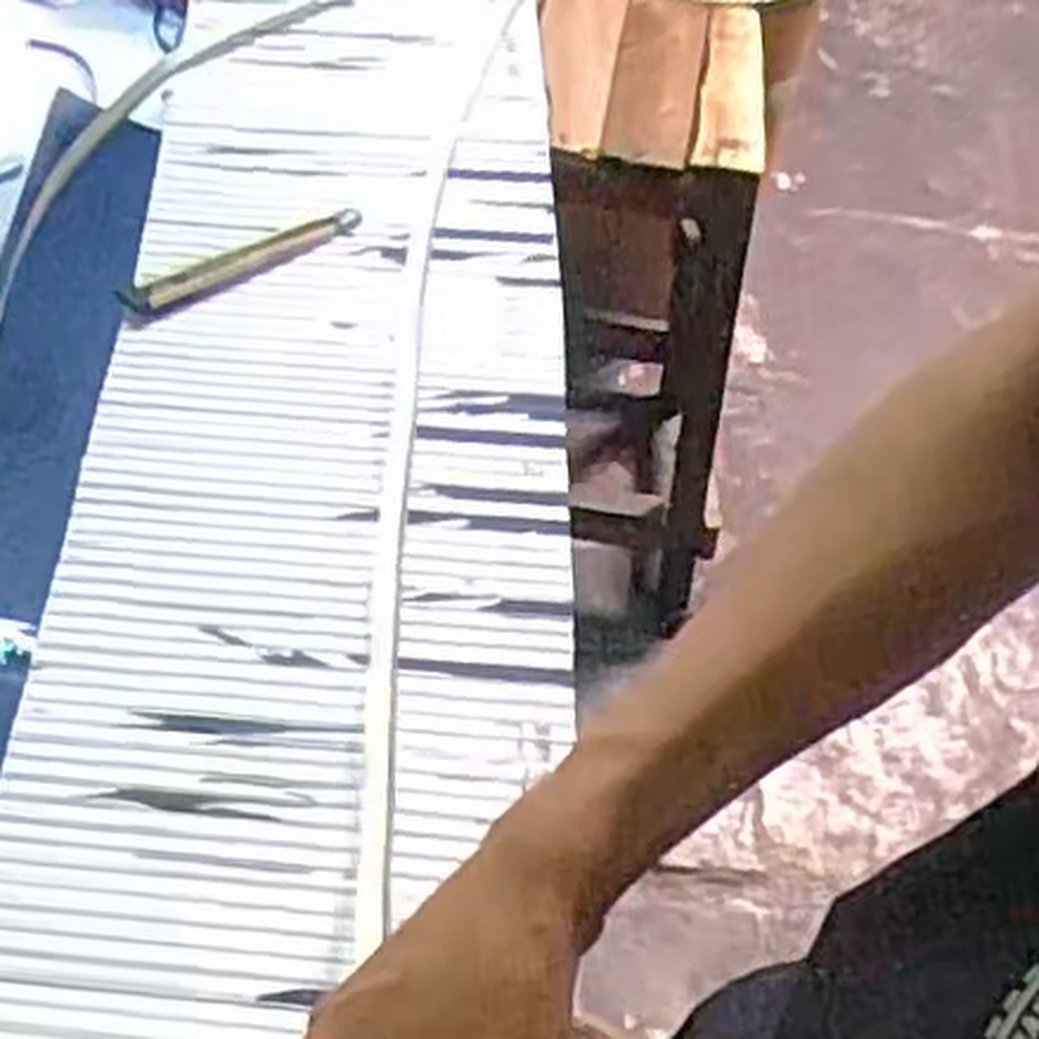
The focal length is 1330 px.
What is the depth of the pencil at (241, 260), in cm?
70.5
